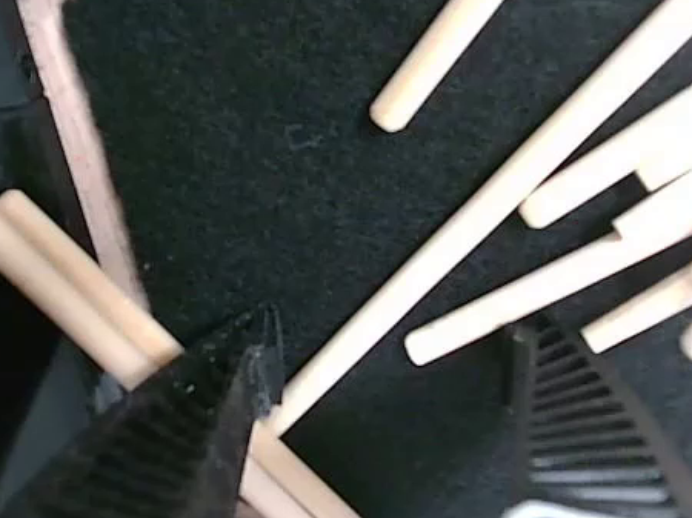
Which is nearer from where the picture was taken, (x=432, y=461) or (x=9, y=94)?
(x=9, y=94)

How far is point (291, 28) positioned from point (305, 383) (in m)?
0.068

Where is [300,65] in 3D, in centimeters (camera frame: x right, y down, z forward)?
(-0.7, -3.1, 11.1)

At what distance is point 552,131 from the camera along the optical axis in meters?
0.110

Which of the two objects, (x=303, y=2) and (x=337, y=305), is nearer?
(x=303, y=2)

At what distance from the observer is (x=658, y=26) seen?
0.102 metres

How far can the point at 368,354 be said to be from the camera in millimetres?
136

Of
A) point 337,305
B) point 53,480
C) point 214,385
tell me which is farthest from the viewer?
point 337,305

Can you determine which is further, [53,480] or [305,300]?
[305,300]

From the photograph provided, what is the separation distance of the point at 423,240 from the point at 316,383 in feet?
0.121

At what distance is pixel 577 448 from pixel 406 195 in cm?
4.8

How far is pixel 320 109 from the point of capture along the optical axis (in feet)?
0.375

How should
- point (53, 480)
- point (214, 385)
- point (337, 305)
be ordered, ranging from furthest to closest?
point (337, 305) → point (214, 385) → point (53, 480)

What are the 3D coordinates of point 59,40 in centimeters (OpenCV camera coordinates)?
(-4.8, -3.6, 11.2)

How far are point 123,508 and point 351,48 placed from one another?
2.87 inches

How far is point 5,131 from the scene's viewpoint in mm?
119

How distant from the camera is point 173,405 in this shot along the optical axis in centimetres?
10.3

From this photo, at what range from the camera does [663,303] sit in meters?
0.123

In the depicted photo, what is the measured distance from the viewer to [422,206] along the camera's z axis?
0.121 meters

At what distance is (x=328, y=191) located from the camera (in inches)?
4.79

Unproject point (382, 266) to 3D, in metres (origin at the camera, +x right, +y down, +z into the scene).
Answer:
(0.007, 0.001, 0.128)

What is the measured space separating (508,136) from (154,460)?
0.072 metres

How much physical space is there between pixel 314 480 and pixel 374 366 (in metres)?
0.027
